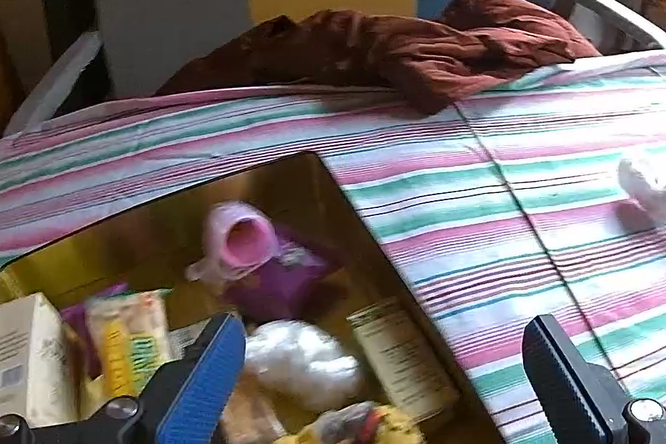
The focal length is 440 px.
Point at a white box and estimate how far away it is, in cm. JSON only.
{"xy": [21, 364], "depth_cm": 18.2}
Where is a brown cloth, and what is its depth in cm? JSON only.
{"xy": [399, 50], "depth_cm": 44.1}
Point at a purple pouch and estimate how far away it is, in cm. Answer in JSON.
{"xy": [278, 286], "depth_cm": 26.1}
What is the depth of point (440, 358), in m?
0.212
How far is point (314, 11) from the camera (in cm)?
91.9
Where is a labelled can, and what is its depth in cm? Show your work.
Location: (406, 364)
Opposite edges: (377, 379), (431, 347)
Size in the image = sqrt((431 - 377)^2 + (379 - 347)^2) = 63 px
Actual size: about 3.2 cm
Distance from the camera = focal length * actual size / size in the image = 440 * 3.2 / 63 = 22.3 cm
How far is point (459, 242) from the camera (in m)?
0.316
